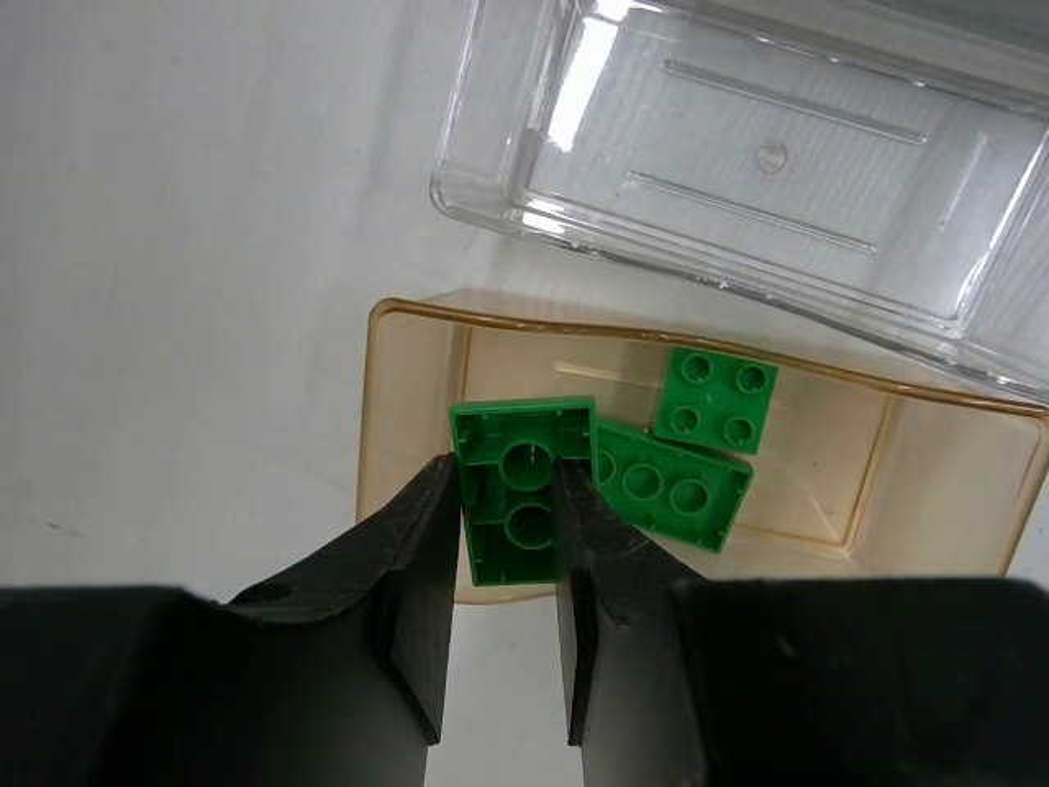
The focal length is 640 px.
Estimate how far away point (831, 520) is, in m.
0.217
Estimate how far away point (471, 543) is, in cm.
14.8
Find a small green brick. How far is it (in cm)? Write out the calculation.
Position in the image: (715, 400)
Endpoints: (665, 389), (767, 412)
Size in the image = √((767 - 665)² + (412 - 389)²) = 105 px
Physical size ≈ 3.1 cm
Distance from the camera = focal length × physical size / size in the image = 640 × 3.1 / 105 = 18.9 cm
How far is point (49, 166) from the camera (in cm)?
22.8
